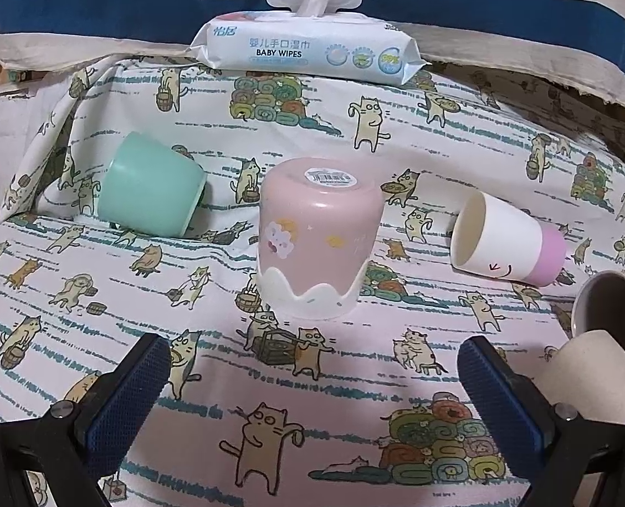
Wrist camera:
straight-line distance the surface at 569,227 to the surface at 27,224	0.658 metres
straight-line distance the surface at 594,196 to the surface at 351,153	0.326 metres
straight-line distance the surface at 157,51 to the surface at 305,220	0.280 metres
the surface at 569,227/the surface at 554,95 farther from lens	the surface at 554,95
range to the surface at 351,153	0.311 metres
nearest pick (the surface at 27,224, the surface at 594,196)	the surface at 27,224
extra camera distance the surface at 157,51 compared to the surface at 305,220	0.100 metres
